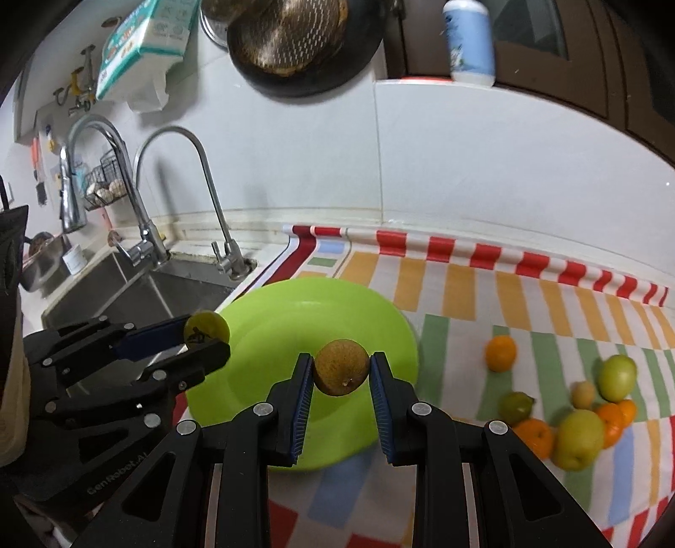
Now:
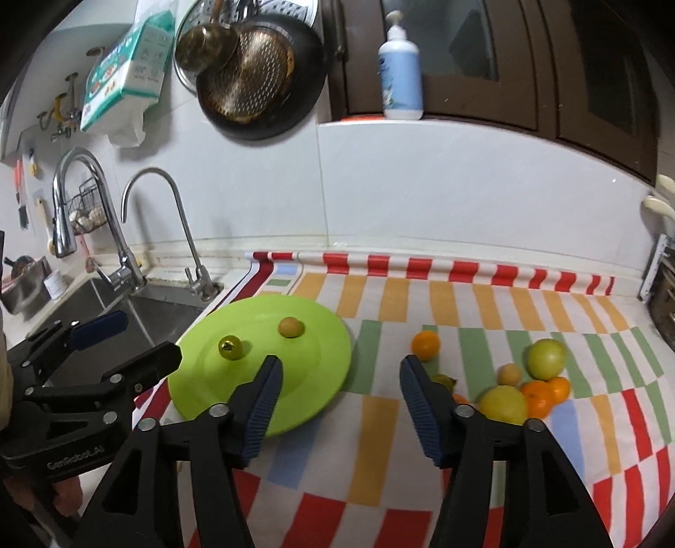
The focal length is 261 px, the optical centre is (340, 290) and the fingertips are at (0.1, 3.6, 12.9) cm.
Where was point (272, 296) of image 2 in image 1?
[316, 280]
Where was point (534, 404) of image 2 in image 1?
[607, 431]
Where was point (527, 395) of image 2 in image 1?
[604, 421]
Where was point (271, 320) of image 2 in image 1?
[316, 309]
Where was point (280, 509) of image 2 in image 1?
out of view
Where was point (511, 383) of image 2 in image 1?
[588, 407]
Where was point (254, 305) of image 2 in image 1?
[295, 289]
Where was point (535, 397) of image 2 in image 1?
[609, 423]
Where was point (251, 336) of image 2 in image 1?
[292, 327]
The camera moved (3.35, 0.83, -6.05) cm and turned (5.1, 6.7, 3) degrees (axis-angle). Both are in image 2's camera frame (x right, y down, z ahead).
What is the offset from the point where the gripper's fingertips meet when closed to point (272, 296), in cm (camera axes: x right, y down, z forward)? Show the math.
Match in image 1: (316, 280)
Lens distortion: too large to triangulate
Depth by eye ~ 37.0 cm
Right of the camera ~ -10.0 cm
Down from the camera ~ 1.0 cm
Offset = (right, down, depth) - fingertips = (-10.0, 1.0, 37.0) - (0.1, 3.6, 12.9) = (-10.1, -2.6, 24.1) cm
Between the fingers? no
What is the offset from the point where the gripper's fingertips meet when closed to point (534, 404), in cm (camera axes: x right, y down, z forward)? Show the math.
Match in image 1: (607, 431)
Lens distortion: too large to triangulate
Depth by eye ~ 17.5 cm
Right of the camera ~ 17.9 cm
Down from the camera ~ 10.6 cm
Offset = (right, down, depth) - fingertips = (17.9, 10.6, 17.5) - (0.1, 3.6, 12.9) = (17.8, 7.0, 4.6) cm
Between the fingers? no
